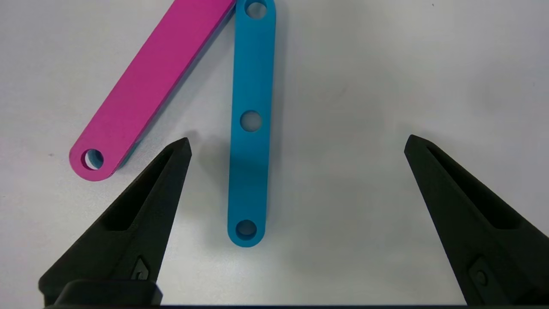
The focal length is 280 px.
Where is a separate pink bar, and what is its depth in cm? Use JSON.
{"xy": [191, 20], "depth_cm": 12.2}
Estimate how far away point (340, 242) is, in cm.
14.4
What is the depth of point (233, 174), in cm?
12.9
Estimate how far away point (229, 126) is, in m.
0.137
